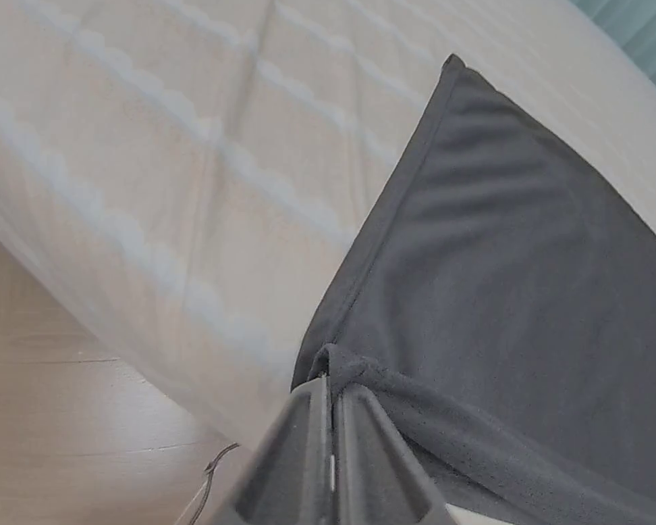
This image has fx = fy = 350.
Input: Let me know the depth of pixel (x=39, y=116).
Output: About 15.5 centimeters from the camera.
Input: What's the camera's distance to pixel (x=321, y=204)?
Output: Somewhere near 20.0 centimeters.
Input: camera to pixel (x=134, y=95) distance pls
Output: The depth is 17.8 centimeters.
